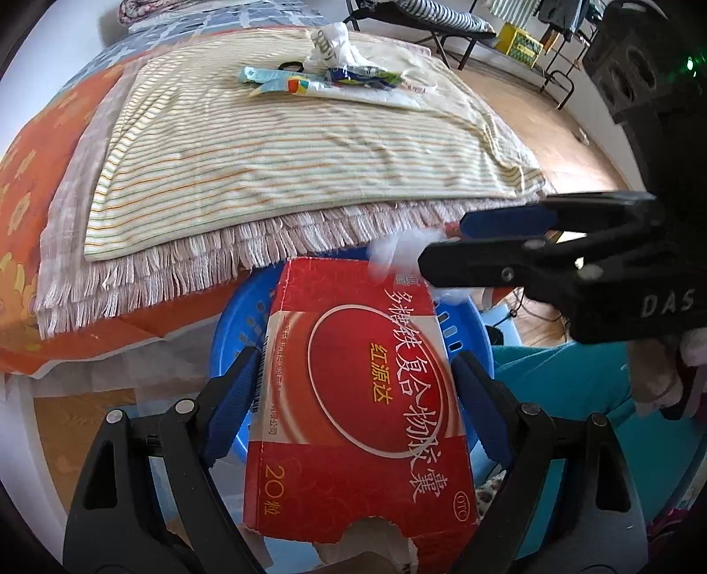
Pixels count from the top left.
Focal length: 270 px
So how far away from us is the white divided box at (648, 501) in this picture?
not in this picture
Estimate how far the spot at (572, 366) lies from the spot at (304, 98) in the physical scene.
~416 millimetres
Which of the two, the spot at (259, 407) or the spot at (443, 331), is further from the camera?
the spot at (443, 331)
